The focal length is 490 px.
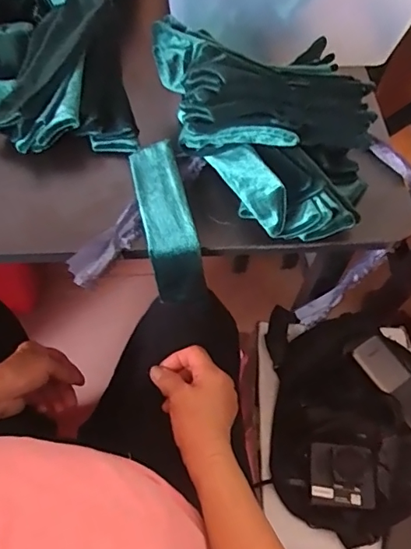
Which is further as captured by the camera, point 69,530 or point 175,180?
point 175,180

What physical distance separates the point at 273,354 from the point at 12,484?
0.467 m

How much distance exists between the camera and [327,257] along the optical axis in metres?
0.649

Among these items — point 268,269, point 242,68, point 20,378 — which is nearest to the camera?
point 242,68

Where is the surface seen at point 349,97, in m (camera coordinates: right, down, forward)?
(0.136, -0.166, 0.480)

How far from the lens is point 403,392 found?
0.644 meters

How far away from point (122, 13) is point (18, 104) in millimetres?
244

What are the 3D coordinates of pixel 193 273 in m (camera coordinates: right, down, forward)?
(-0.011, 0.000, 0.448)

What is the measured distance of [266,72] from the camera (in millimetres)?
438

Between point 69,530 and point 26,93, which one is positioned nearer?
point 69,530

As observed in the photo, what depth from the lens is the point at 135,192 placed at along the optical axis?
46.3cm

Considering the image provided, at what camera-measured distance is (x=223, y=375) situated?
48.5 centimetres

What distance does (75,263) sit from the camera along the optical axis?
0.417 meters

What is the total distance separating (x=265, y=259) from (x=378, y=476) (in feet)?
2.630

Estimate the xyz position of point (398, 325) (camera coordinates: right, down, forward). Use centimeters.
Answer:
(29.4, 7.9, 74.7)

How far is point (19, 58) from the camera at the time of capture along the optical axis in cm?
51.6

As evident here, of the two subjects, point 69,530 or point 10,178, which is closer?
point 69,530

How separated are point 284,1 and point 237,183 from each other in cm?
22.3

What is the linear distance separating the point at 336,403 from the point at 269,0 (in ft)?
1.506

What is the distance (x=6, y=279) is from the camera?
46.18 inches

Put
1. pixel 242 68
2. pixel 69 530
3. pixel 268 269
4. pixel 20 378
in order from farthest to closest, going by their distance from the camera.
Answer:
pixel 268 269, pixel 20 378, pixel 242 68, pixel 69 530

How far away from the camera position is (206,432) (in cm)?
45.6

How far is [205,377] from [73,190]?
222 millimetres
